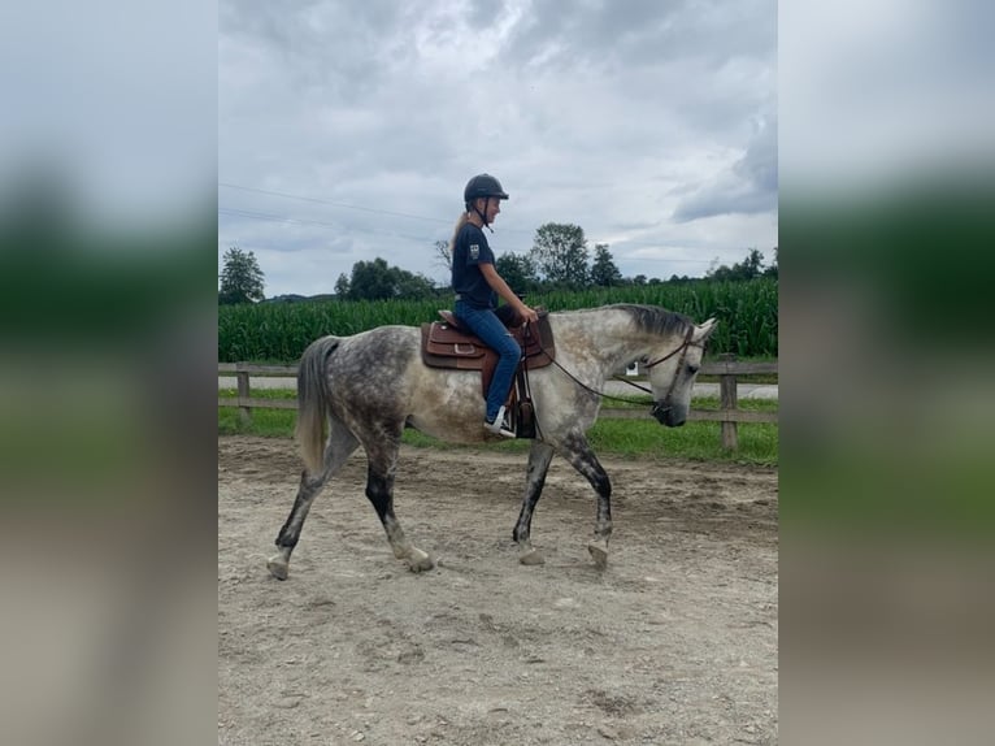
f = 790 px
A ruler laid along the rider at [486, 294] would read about 5.0 feet.
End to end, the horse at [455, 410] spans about 7.9 feet.
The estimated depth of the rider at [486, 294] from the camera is 15.0 feet.
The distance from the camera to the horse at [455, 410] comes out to 14.9 feet.
